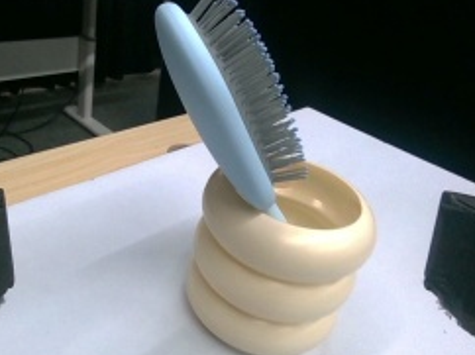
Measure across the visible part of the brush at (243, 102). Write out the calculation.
Real span ≈ 4.2 cm
Edge pixels: (195, 125), (282, 84)
Span in pixels = √((282 - 195)² + (125 - 84)²) = 96 px
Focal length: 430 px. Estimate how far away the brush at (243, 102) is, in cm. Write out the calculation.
Depth = focal length · real span / span in pixels = 430 · 4.2 / 96 = 18.8 cm
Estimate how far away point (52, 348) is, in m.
0.247
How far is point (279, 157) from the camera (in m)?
0.202
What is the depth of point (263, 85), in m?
0.182
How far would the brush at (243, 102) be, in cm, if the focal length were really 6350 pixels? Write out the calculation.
Depth = focal length · real span / span in pixels = 6350 · 4.2 / 96 = 277.8 cm
